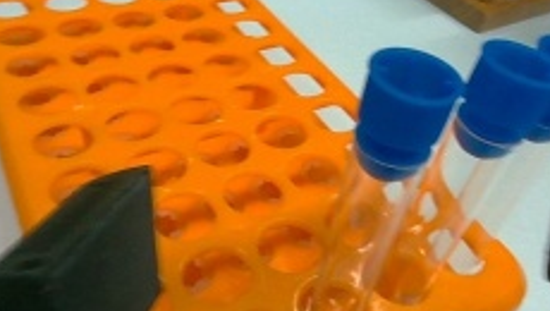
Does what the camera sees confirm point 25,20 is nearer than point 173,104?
No

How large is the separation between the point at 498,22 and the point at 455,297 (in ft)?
0.930

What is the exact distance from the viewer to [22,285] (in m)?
0.063

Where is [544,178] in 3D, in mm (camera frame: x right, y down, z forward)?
(136, 11, 253)

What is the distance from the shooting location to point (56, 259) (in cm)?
6.6

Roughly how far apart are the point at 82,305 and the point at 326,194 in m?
0.104

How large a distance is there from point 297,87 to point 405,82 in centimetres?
13.6

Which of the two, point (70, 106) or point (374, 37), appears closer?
point (70, 106)

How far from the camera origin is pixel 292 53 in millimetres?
224

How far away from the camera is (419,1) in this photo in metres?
0.385

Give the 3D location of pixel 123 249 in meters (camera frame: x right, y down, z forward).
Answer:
(-0.023, 0.015, 0.080)

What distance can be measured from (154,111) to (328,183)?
66 millimetres

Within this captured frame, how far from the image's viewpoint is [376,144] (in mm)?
88

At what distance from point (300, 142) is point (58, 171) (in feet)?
0.258

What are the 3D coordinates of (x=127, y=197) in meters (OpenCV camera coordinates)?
(-0.023, 0.007, 0.083)

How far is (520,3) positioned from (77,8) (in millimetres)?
296

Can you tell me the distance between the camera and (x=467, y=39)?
0.350 m

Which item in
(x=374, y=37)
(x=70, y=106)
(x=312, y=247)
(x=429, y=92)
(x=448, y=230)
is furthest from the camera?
(x=374, y=37)

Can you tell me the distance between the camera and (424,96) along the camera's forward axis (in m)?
0.085

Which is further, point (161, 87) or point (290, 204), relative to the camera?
point (161, 87)

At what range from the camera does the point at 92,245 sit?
0.235ft

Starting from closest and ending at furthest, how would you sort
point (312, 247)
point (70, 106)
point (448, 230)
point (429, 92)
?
point (429, 92) < point (448, 230) < point (312, 247) < point (70, 106)

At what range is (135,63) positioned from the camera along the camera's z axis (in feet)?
0.673
